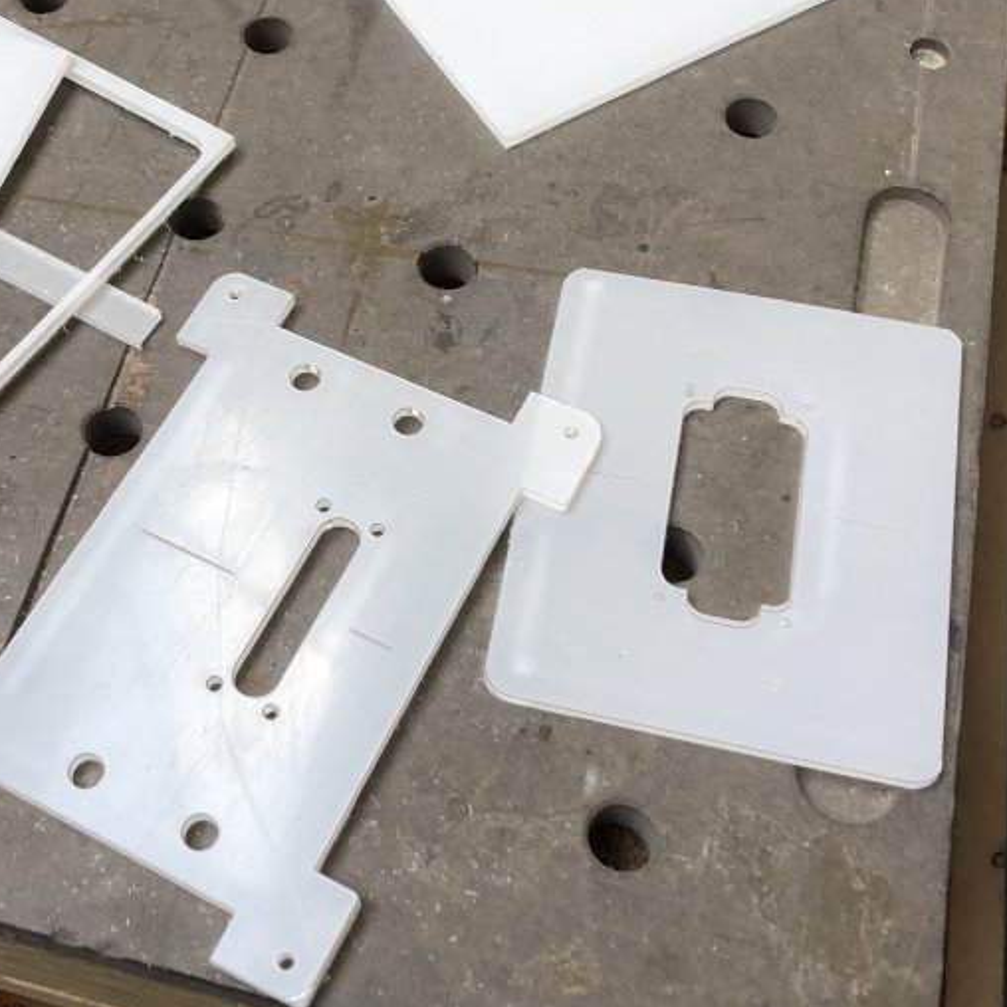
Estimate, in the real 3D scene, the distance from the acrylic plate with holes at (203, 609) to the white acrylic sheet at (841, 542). 191 millimeters
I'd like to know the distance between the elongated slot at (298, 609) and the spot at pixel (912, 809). 182 millimeters
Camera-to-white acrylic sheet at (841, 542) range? 510 millimeters
